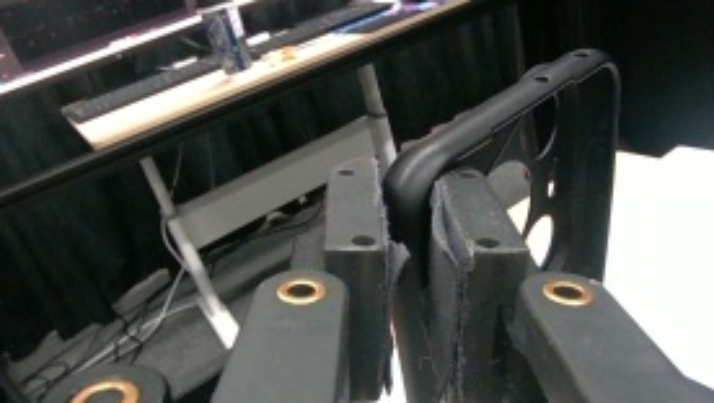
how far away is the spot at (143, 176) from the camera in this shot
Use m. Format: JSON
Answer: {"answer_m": 2.04}
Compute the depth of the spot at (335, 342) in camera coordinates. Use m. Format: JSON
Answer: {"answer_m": 0.07}
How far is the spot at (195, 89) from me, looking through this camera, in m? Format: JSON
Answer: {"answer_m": 1.33}
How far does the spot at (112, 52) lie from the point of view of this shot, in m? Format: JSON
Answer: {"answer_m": 1.49}
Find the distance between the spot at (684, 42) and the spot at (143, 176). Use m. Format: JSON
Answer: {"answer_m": 1.72}
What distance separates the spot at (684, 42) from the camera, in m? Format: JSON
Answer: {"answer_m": 1.32}
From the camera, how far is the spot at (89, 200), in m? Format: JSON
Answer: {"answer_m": 1.96}
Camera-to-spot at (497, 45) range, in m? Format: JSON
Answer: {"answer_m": 2.67}
